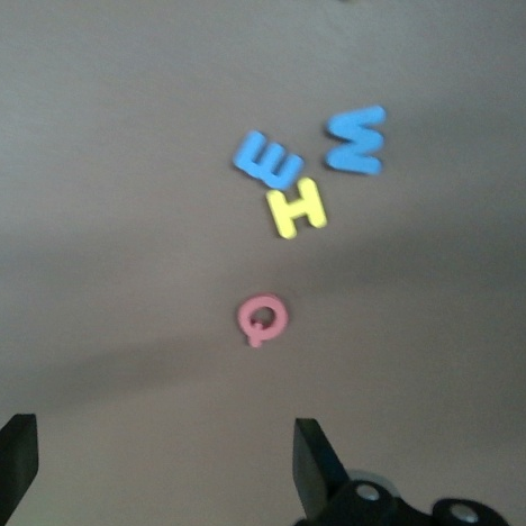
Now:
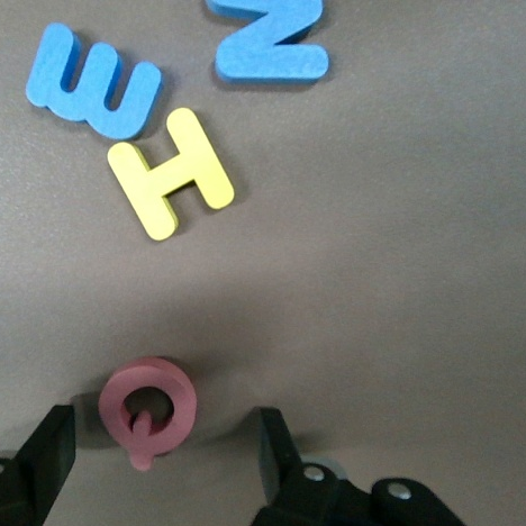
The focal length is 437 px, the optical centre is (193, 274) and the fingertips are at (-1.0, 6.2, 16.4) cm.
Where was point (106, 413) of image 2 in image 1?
[240, 316]
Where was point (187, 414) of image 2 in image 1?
[283, 322]
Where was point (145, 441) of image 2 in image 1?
[258, 333]
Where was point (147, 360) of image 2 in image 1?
[268, 294]
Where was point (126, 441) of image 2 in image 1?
[248, 331]
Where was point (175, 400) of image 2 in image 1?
[278, 315]
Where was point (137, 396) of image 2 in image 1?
[258, 311]
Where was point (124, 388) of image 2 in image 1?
[252, 306]
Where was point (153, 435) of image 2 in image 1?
[262, 330]
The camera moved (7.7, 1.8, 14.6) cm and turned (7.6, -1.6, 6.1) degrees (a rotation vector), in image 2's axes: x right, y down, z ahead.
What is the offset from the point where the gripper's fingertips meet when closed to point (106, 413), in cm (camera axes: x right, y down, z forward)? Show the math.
Match in image 1: (240, 316)
Lens distortion: small
With the camera's turn undone = (240, 316) rotated by (-7.6, 1.6, -6.1) degrees = (261, 370)
Disparity in x = 261 - 106 = 155 px
Pixels from centre = 261 - 193 = 68 px
Depth = (focal length * move right - pixels from centre * move ahead) / disparity = (437 * 7.7 - 68 * 14.6) / 155 = (3364.9 - 992.8) / 155 = 2372.1 / 155 = 15.3 cm
Right of the camera = (x - centre x) * depth / focal length = (106 - 193) * 15.3 / 437 = -3.0 cm
Down from the camera = (y - centre y) * depth / focal length = (413 - 274) * 15.3 / 437 = 4.9 cm
Offset = (right, down, depth) - fingertips = (-3.0, 4.9, 15.3) - (-1.0, 6.2, 16.4) = (-2.0, -1.3, -1.1) cm
Would the fingertips close on that exact spot? maybe
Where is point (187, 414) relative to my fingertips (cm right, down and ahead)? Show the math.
Match in image 1: (283, 322)
Lens distortion: small
With the camera's turn undone = (283, 322) rotated by (-7.6, 1.6, -6.1) degrees = (306, 371)
Disparity in x = 306 - 187 = 119 px
Pixels from centre = 306 - 193 = 113 px
Depth = (focal length * move right - pixels from centre * move ahead) / disparity = (437 * 7.7 - 113 * 14.6) / 119 = (3364.9 - 1649.8) / 119 = 1715.1 / 119 = 14.4 cm
Right of the camera = (x - centre x) * depth / focal length = (187 - 193) * 14.4 / 437 = -0.2 cm
Down from the camera = (y - centre y) * depth / focal length = (414 - 274) * 14.4 / 437 = 4.6 cm
Offset = (right, down, depth) - fingertips = (-0.2, 4.6, 14.4) - (-1.0, 6.2, 16.4) = (0.8, -1.6, -2.0) cm
Would the fingertips close on that exact spot? maybe
